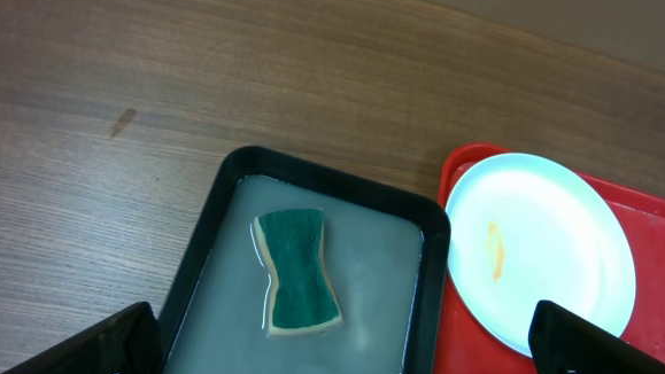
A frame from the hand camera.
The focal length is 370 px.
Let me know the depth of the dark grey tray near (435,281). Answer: ~288 mm
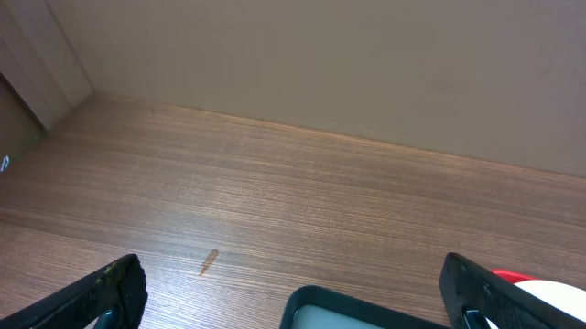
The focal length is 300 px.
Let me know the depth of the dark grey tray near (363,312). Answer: ~297 mm
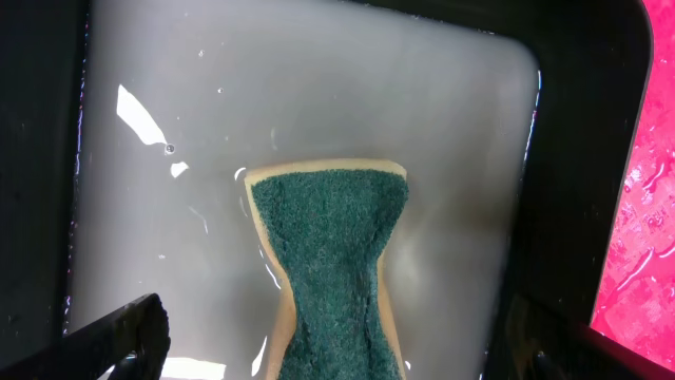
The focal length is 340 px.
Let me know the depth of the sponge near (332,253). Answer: ~114 mm
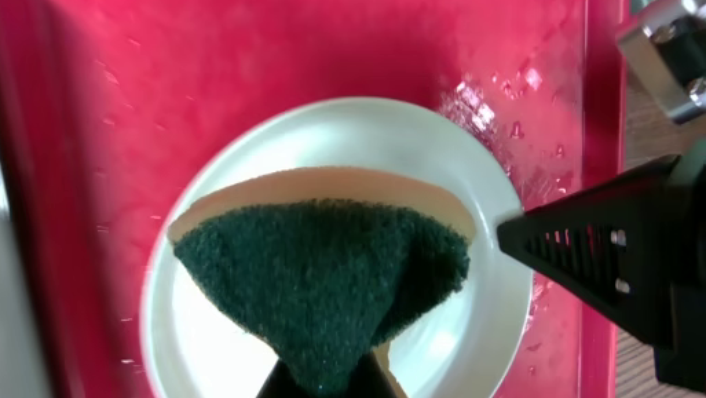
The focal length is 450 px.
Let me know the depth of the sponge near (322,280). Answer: ~73 mm
